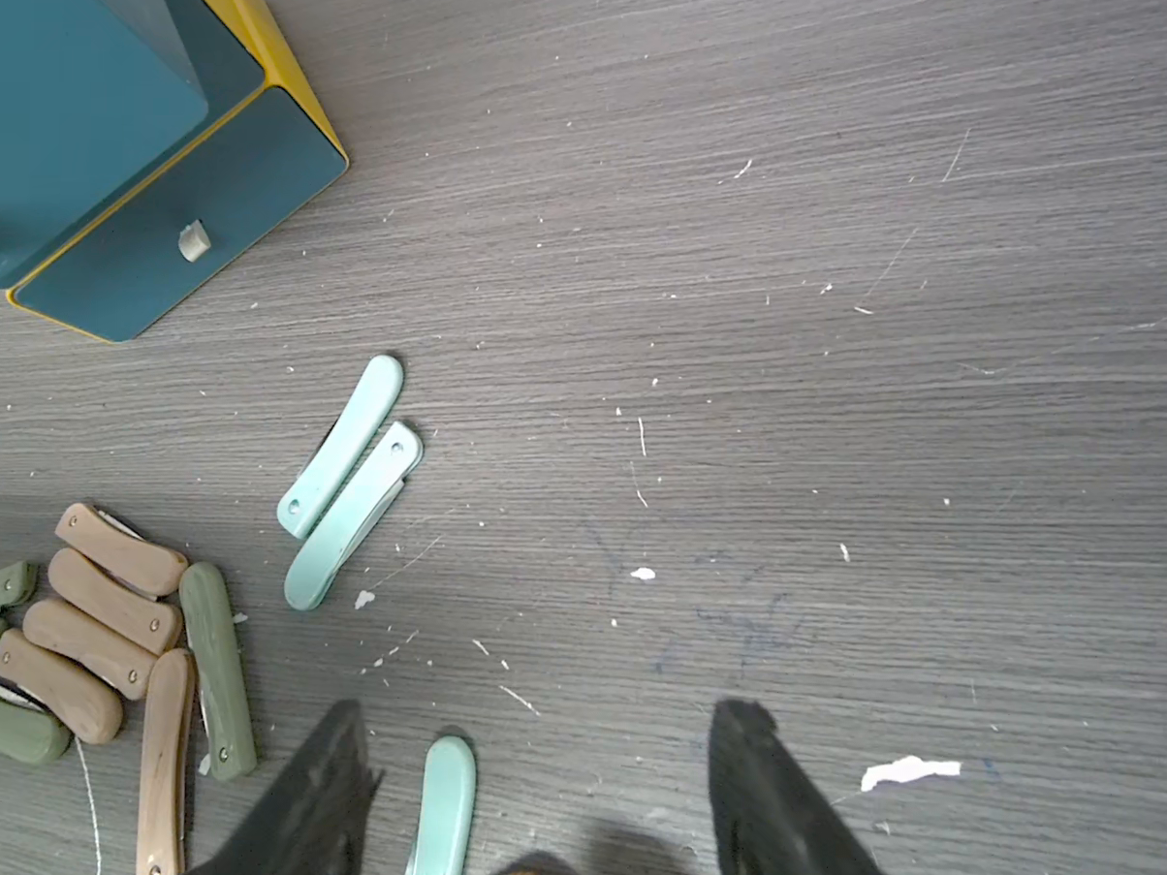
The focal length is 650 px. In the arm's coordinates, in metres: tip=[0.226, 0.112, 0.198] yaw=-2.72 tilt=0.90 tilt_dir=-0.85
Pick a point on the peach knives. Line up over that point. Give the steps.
Peach knives: at (110, 630)
Going straight down, the gripper lands at: (718, 673)
Gap right in the picture ≈ -0.319 m
Gap up in the picture ≈ 0.013 m
Picture right, in the arm's axes = (cos(yaw), sin(yaw)) = (cos(-2.72), sin(-2.72)) = (-0.912, -0.409)
Picture up, in the arm's axes = (-sin(yaw), cos(yaw)) = (0.409, -0.912)
Move = gap right * picture right + gap up * picture up = -0.319 * (-0.912, -0.409) + 0.013 * (0.409, -0.912) = (0.296, 0.119) m
Goal = tip + move = (0.226, 0.112) + (0.296, 0.119) = (0.522, 0.231) m
Distance to move = sqrt(0.296^2 + 0.119^2) = 0.319 m
Lined up before moving (within 0.02 m)? 0.319 >= 0.02, so no
